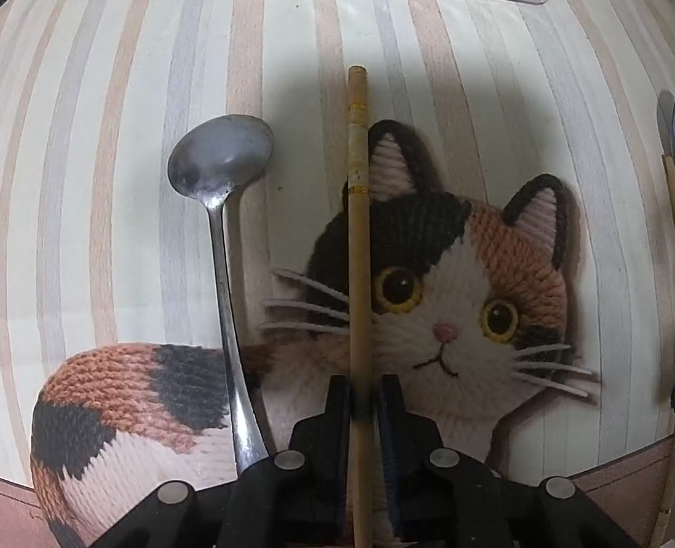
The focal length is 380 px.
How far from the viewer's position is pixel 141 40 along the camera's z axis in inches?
5.62

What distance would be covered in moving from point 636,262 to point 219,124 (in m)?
0.183

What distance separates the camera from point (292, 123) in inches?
5.33

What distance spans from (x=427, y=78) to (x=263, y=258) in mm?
96

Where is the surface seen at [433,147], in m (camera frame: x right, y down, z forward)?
(0.035, -0.048, 0.133)

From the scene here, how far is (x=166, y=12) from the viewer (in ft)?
0.472

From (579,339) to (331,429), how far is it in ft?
0.342

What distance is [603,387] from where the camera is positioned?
0.402ft

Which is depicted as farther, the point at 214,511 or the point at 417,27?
the point at 417,27

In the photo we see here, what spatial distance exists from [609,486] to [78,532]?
26.3 centimetres

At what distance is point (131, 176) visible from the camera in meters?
0.137

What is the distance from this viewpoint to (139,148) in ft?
0.451

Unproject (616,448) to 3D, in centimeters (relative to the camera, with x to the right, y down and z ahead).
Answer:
(12.3, 7.7, 12.0)

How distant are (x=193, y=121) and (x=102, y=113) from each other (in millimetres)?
53

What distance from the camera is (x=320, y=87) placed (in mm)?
136

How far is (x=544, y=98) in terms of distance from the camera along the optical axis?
0.436 feet

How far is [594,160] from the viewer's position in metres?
0.130

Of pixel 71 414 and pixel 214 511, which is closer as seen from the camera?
pixel 214 511

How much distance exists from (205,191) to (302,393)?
0.265 ft

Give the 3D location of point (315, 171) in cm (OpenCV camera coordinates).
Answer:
(-0.8, -3.7, 13.4)

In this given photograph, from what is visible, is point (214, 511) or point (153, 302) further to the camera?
point (153, 302)
